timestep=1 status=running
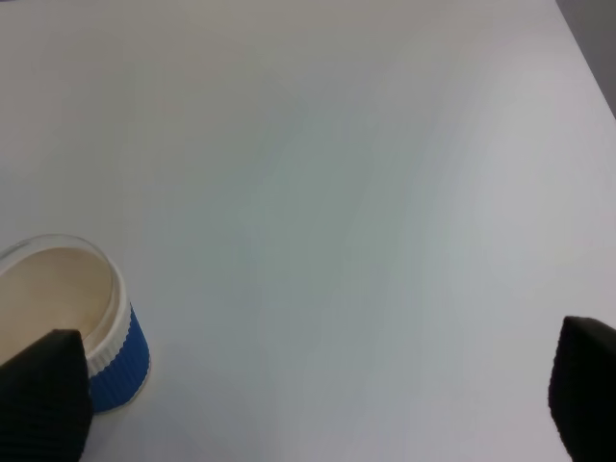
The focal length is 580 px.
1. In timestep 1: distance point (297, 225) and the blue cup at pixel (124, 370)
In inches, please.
6.4
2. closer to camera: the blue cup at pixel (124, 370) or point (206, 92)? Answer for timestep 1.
blue cup at pixel (124, 370)
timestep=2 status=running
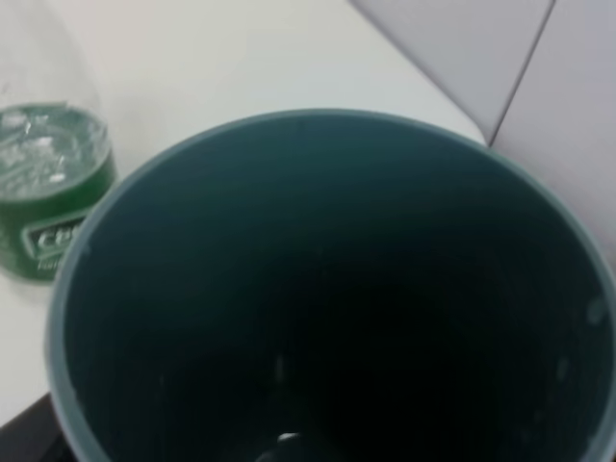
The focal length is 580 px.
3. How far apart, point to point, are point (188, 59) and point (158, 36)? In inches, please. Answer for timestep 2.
1.3
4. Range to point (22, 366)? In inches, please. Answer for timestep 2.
9.6
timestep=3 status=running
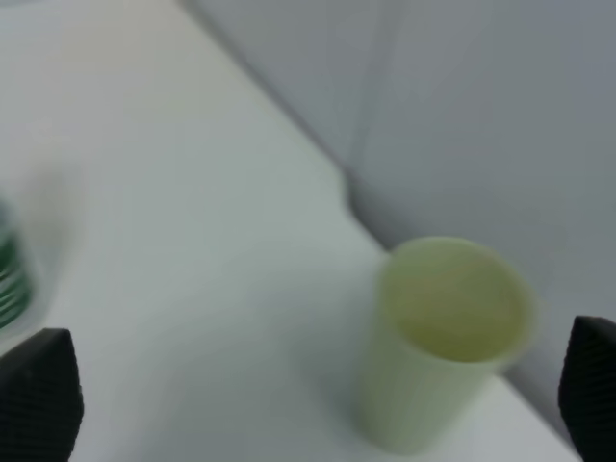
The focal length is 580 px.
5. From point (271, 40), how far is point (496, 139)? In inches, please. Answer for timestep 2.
7.3
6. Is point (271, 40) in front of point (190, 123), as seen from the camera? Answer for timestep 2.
no
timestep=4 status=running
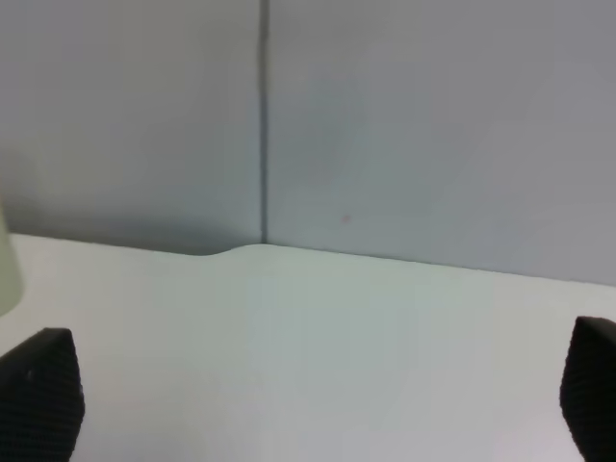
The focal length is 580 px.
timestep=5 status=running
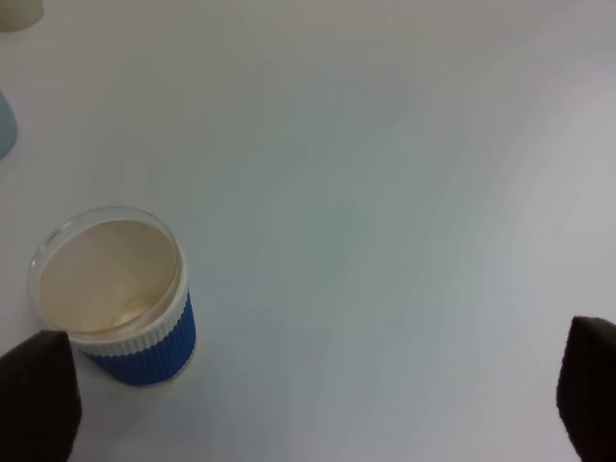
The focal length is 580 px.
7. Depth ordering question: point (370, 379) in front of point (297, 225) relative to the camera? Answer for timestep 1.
yes
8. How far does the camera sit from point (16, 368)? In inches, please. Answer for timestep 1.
3.8
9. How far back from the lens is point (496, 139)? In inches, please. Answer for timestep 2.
15.5
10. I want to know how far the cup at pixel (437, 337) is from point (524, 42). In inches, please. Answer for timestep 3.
6.5
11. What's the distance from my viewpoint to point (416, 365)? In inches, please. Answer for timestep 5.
14.1
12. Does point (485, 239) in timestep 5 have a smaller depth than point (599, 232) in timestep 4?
yes
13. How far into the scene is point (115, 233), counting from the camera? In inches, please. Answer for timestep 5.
11.9
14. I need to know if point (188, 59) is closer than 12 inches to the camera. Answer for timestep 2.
no
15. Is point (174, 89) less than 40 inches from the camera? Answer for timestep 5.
yes
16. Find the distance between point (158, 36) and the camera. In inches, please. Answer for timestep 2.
16.9
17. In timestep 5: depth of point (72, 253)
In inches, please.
11.8
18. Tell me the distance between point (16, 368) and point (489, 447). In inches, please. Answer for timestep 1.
11.4
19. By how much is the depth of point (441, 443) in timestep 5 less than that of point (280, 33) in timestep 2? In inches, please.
4.9
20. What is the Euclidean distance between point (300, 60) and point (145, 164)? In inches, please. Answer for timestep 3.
6.2
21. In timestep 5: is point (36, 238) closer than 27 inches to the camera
yes
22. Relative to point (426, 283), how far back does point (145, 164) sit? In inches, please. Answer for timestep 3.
7.6
